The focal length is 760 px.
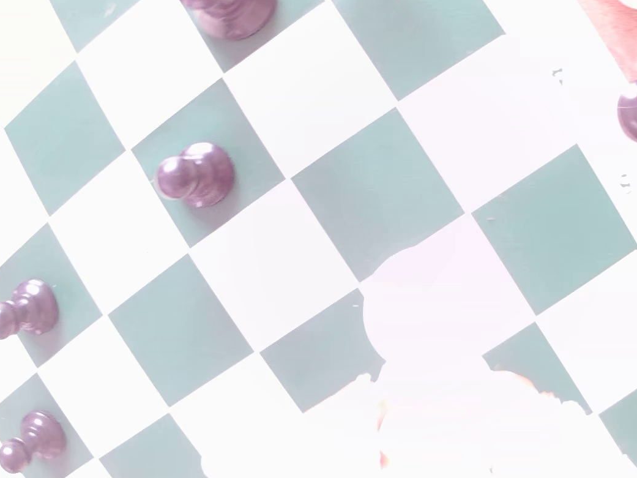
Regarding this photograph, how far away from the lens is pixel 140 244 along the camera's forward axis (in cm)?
23.1

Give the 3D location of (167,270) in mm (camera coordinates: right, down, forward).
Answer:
(-47, 10, 230)

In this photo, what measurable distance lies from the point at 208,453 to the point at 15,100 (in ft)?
0.444

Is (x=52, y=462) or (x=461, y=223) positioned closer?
(x=461, y=223)

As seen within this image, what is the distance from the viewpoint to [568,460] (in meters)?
0.218

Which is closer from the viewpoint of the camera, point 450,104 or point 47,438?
point 450,104

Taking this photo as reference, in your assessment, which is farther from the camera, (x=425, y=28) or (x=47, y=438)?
(x=47, y=438)

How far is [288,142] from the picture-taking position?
0.219 metres

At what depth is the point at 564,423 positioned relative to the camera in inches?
8.53

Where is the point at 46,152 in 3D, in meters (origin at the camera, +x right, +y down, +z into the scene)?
(-0.091, -0.028, 0.232)

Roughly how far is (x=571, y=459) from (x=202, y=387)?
0.118 m

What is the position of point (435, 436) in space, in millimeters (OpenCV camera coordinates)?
(35, 61, 223)

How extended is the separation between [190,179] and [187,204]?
0.030 m

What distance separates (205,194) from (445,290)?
7.5 cm

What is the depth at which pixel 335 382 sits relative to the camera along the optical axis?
226 mm

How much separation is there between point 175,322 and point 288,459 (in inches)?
2.21

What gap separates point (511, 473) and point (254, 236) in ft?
0.353

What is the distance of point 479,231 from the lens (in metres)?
0.214

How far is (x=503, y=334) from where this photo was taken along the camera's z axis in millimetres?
216

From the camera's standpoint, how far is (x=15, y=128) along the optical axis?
9.19 inches

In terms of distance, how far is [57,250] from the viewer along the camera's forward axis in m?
0.236
